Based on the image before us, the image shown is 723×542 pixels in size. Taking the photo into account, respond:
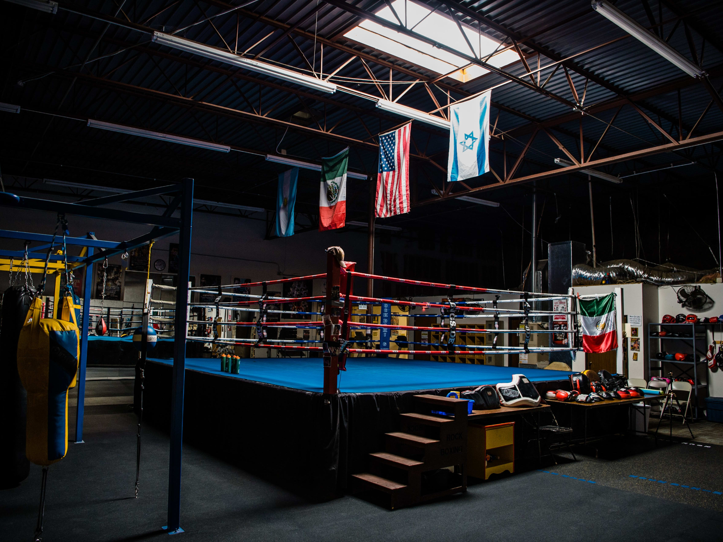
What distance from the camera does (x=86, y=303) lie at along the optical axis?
207 inches

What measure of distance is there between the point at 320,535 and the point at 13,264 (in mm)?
6536

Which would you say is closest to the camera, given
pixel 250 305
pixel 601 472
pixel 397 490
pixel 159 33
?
pixel 397 490

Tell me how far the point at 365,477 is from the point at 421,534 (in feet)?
2.49

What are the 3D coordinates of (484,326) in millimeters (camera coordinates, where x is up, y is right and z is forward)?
(-1541, 3428, 13946)

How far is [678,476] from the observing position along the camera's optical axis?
4.59m

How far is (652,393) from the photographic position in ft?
20.3

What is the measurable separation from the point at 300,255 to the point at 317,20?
1055cm

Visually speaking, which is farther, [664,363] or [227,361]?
[664,363]

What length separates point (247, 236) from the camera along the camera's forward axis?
15.6 metres

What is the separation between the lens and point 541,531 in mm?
3169

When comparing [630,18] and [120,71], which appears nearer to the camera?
[630,18]

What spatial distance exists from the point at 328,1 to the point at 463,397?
476cm

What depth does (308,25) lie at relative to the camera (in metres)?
6.81

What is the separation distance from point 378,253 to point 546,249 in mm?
6172

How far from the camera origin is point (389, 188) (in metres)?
8.22

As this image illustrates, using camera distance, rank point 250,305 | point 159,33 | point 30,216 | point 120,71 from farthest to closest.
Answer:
1. point 250,305
2. point 30,216
3. point 120,71
4. point 159,33

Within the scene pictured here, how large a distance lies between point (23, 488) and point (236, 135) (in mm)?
8225

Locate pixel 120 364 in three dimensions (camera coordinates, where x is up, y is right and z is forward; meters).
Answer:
(-1.85, -4.74, 9.78)

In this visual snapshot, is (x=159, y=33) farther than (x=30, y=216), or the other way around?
(x=30, y=216)

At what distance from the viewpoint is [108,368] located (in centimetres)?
1210

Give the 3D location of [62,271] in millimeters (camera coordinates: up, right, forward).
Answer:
(-2, -3228, 5353)

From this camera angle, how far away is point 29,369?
260 cm
